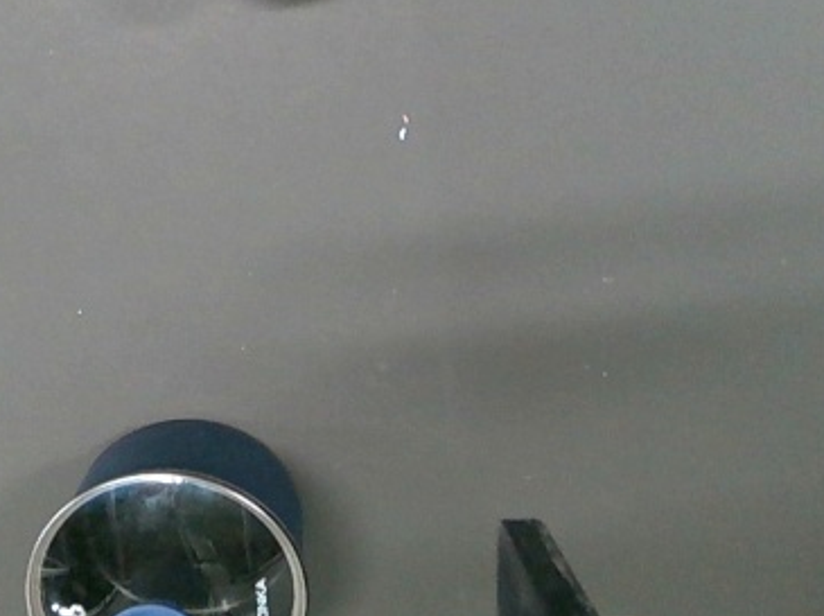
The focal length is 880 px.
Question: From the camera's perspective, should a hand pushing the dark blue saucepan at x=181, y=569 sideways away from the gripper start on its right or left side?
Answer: Right.

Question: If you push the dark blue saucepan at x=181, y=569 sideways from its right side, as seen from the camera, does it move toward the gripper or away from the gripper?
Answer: Away from the gripper.

